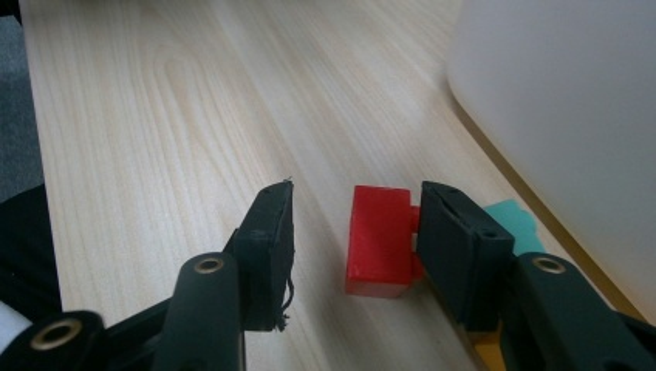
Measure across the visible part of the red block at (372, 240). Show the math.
Actual size ≈ 1.8 cm
Edges: (350, 239), (413, 244)
Size in the image = √((413 - 350)² + (244 - 239)²) = 63 px
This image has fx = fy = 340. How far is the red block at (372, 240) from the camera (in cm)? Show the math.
Depth = focal length · actual size / size in the image = 340 · 1.8 / 63 = 9.7 cm
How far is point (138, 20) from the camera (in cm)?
19.9
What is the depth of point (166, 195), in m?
0.147
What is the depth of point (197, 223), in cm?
14.1
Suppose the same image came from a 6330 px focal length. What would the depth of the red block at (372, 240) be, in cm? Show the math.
Depth = focal length · actual size / size in the image = 6330 · 1.8 / 63 = 180.9 cm
